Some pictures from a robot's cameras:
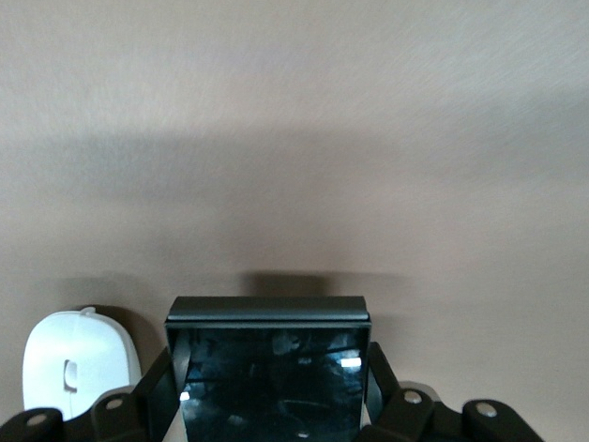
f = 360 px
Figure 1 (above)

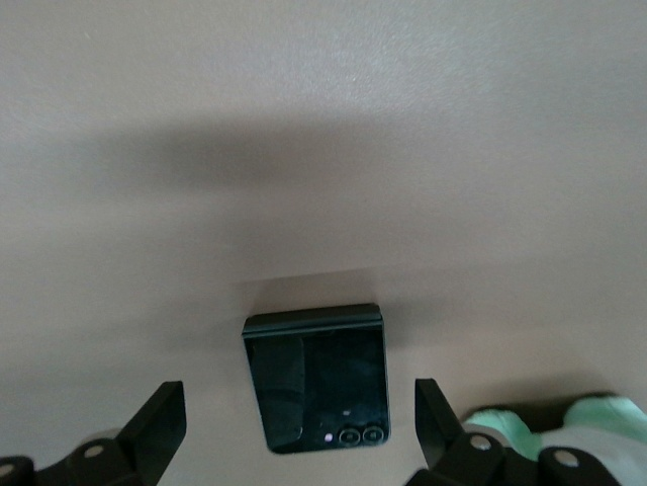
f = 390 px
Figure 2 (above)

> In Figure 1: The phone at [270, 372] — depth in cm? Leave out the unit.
13.3
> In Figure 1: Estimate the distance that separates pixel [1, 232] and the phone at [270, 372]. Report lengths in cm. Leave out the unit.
15.3
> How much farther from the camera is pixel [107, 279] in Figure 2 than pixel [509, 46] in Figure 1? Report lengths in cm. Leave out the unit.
7.1
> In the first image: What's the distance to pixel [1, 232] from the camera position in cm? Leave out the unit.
18.0
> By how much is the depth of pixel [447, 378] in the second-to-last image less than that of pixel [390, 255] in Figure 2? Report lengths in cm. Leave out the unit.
2.8
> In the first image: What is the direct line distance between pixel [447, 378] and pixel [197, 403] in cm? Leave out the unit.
11.7
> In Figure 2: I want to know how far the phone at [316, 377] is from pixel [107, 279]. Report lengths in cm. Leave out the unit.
12.2
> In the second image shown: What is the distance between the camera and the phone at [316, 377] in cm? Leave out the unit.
21.1
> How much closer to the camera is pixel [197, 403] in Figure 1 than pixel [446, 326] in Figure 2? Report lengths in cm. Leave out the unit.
7.9
